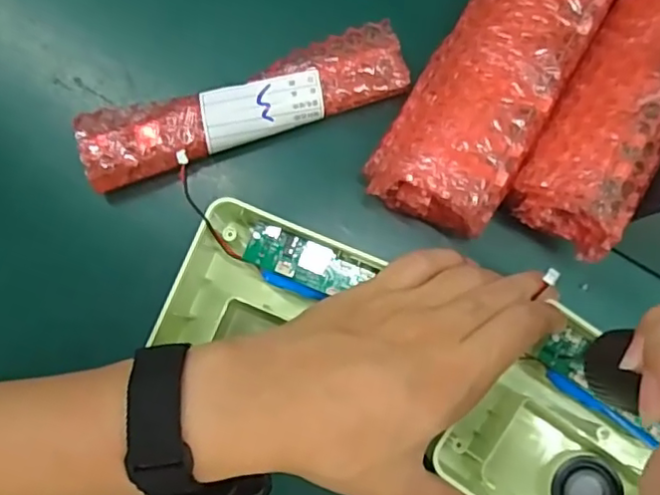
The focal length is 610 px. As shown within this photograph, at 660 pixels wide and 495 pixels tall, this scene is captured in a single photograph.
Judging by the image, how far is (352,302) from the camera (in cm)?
29.5

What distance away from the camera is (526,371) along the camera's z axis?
13.66 inches

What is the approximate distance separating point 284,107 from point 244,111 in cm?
2.3

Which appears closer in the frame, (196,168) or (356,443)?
(356,443)

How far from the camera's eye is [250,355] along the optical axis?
264 mm

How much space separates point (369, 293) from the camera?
0.978 feet

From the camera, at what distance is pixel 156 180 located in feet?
1.199

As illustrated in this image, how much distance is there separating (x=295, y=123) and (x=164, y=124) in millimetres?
76

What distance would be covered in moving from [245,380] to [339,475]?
5.7 centimetres

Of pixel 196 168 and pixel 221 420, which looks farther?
pixel 196 168

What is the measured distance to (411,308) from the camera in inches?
11.28

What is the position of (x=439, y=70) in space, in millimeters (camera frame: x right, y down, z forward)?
(60, -98, 335)

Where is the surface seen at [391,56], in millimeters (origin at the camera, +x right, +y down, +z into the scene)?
(36, -112, 353)

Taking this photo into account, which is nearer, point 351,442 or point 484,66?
point 351,442

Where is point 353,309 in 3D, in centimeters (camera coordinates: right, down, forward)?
(1.1, 2.9, 28.9)

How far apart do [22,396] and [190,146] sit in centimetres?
15.7

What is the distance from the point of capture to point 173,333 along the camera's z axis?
1.127ft

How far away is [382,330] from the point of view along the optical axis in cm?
27.4

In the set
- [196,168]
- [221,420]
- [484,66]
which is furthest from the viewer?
[196,168]

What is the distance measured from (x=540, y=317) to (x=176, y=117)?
0.225 metres

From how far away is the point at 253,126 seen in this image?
0.349 meters

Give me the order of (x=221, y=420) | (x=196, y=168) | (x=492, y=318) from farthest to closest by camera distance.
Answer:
(x=196, y=168)
(x=492, y=318)
(x=221, y=420)
